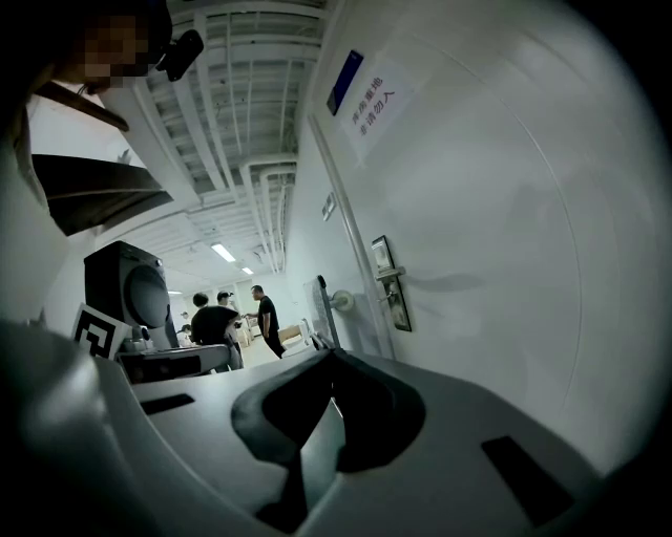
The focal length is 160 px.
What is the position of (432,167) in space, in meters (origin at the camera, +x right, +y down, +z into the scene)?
(0.215, -0.227, 0.285)

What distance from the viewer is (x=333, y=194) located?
2.618ft

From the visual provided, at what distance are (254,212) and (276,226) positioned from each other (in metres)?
0.647

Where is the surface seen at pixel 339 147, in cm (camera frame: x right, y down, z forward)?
(1.8, -52.0, 57.8)

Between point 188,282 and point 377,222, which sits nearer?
point 377,222

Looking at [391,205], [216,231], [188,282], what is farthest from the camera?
[188,282]

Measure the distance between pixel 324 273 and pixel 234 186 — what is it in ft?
4.240

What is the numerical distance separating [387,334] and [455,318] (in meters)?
0.324

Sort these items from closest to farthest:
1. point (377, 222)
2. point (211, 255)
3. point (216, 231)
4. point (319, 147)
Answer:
1. point (377, 222)
2. point (319, 147)
3. point (216, 231)
4. point (211, 255)

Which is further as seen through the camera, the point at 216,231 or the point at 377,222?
the point at 216,231

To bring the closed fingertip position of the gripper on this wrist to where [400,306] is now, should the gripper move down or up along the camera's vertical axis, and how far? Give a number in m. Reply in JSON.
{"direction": "down", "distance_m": 0.068}

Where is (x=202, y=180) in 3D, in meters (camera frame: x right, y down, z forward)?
(-1.470, -0.977, 1.307)

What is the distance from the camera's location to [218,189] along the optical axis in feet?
4.310

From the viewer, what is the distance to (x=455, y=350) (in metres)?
0.326

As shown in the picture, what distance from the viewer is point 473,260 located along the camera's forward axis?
26.1 centimetres

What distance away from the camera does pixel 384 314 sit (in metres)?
0.587

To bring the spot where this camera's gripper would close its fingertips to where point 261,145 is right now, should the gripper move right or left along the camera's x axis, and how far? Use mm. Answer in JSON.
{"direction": "left", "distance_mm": 706}

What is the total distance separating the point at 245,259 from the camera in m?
4.023

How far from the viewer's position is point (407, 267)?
43.6 centimetres

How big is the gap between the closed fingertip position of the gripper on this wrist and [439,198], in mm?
366

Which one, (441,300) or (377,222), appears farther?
(377,222)

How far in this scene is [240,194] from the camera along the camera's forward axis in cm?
163.4

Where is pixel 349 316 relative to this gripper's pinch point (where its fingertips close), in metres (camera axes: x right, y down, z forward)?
(0.096, 0.256, 0.908)

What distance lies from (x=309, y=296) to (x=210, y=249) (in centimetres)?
305.5

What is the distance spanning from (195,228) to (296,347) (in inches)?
99.87

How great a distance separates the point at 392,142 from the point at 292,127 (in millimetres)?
1372

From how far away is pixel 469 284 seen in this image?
276 millimetres
